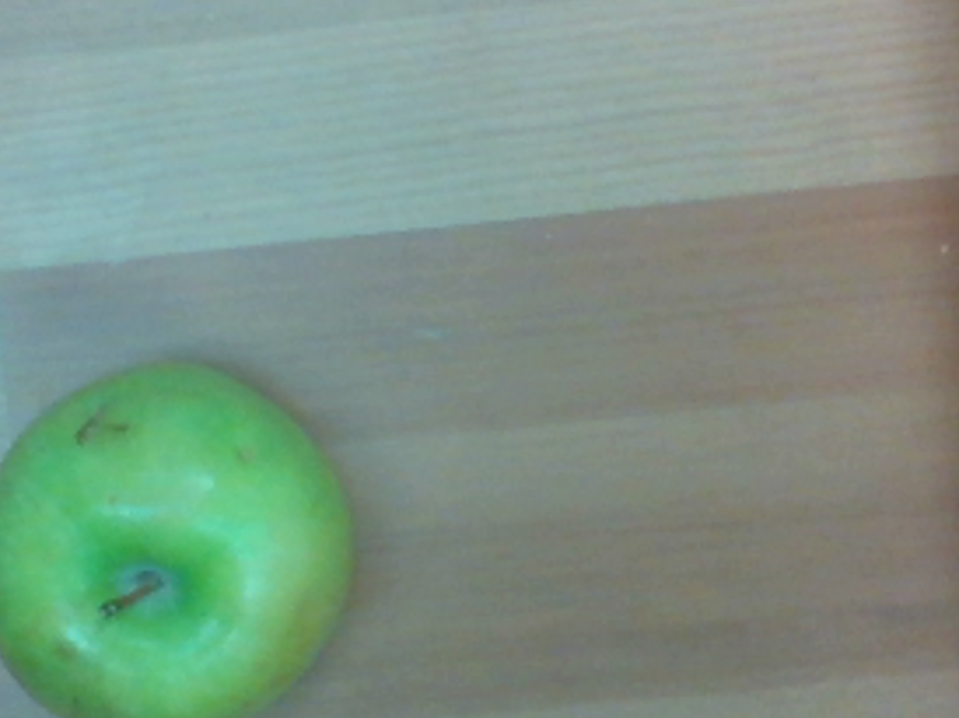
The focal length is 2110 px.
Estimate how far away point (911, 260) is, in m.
0.404
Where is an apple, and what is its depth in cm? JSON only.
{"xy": [159, 523], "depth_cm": 36.0}
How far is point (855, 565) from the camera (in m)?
0.403
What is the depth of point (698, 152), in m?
0.407
